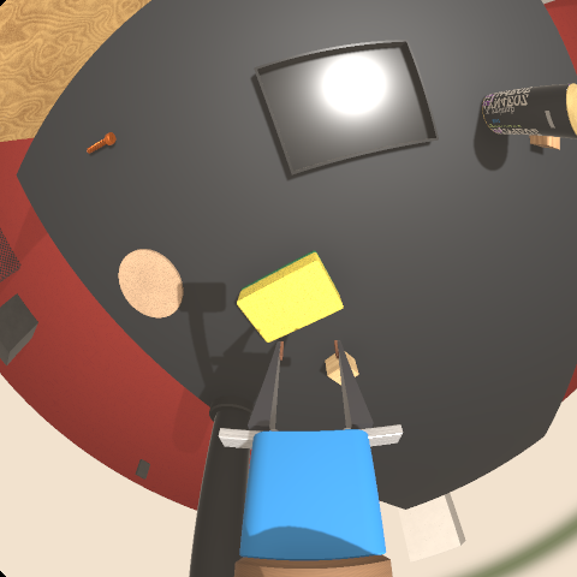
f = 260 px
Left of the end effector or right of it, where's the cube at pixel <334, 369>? Looks like right.
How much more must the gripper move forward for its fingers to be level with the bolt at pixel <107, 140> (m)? Estimated 0.106m.
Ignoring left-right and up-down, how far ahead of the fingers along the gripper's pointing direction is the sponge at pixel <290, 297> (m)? Approximately 0.091m.
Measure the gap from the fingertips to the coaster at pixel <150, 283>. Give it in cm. Close to 22.8cm.
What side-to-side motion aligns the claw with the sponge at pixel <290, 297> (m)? My estimate is 0.018m to the left.
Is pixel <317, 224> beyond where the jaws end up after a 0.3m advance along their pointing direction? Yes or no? No.
